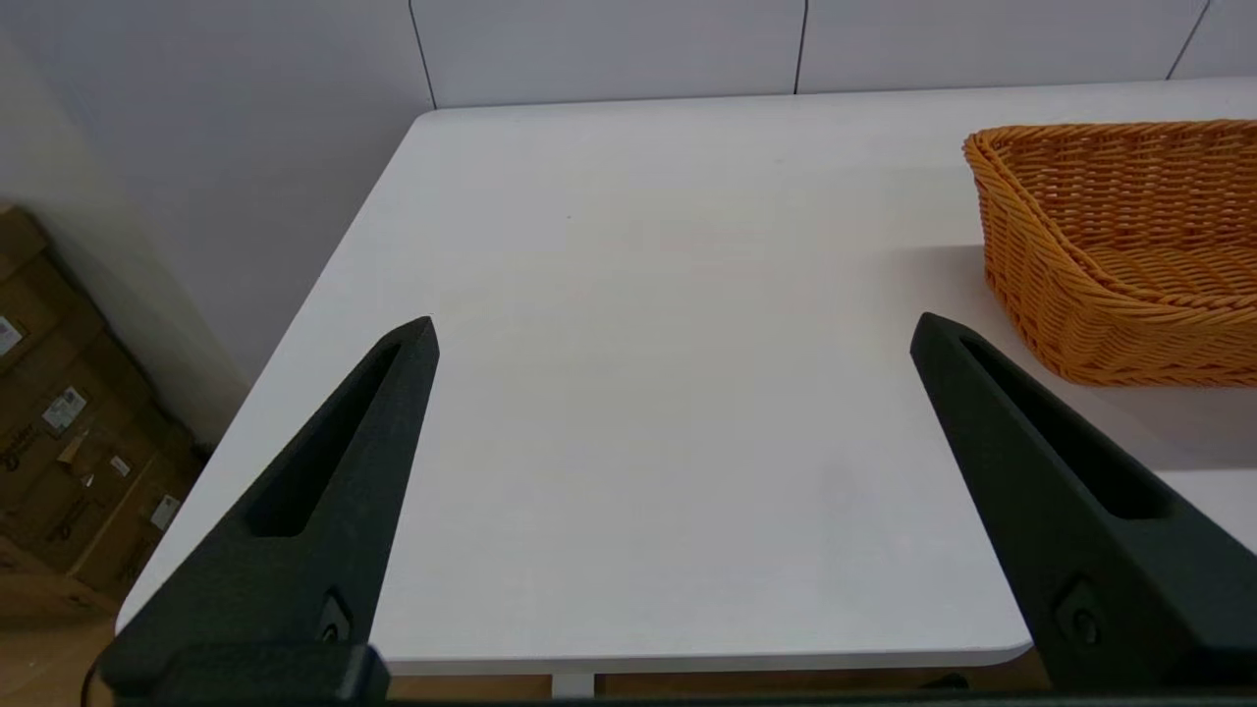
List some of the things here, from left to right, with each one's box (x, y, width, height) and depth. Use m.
1. brown cardboard box: [0, 255, 80, 118]; 0.863 m
2. brown cardboard box: [0, 203, 46, 79]; 0.842 m
3. brown cardboard box: [0, 299, 103, 134]; 0.838 m
4. brown cardboard box: [0, 334, 149, 180]; 0.958 m
5. brown cardboard box: [73, 438, 125, 163]; 0.977 m
6. brown wicker basket: [964, 121, 293, 265]; 0.439 m

